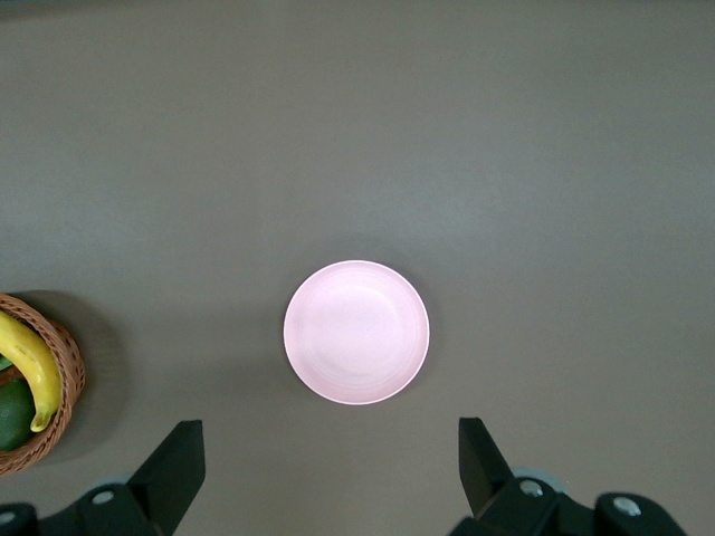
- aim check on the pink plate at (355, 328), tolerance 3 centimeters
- nope
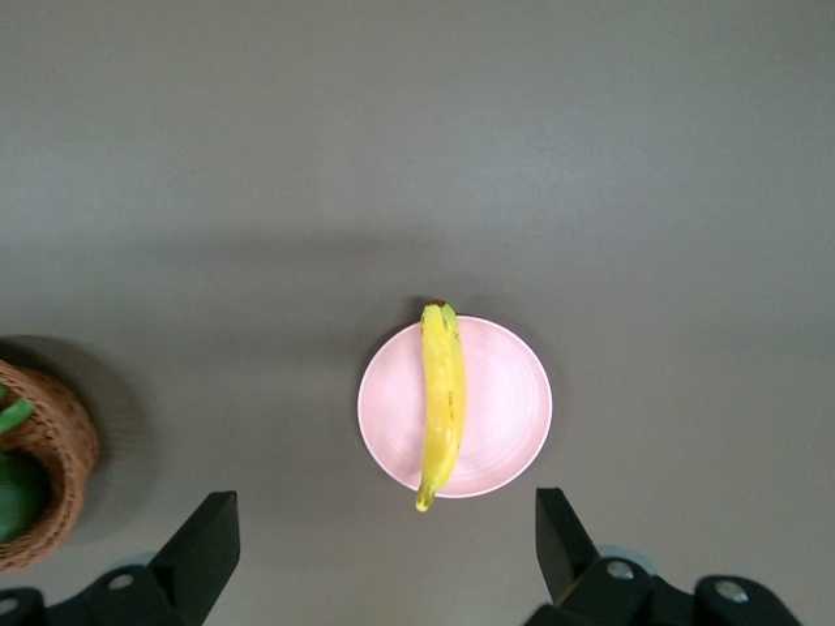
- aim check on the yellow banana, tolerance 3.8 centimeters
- nope
